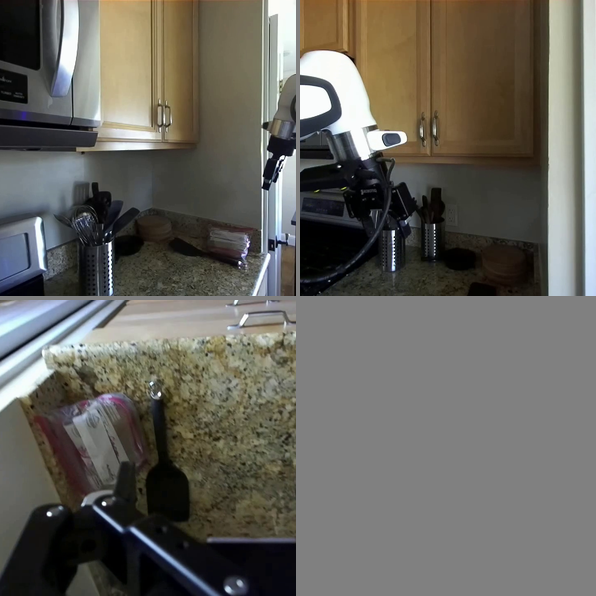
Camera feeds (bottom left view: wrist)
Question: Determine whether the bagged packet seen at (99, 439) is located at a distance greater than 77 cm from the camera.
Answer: no

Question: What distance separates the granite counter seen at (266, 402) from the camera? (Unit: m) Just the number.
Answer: 0.500

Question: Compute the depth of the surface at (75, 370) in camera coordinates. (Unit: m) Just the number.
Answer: 0.530

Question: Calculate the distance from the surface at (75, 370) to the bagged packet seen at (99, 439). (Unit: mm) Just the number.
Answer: 127

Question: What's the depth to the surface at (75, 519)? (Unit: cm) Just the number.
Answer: 11.3

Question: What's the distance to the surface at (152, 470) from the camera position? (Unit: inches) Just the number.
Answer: 25.1

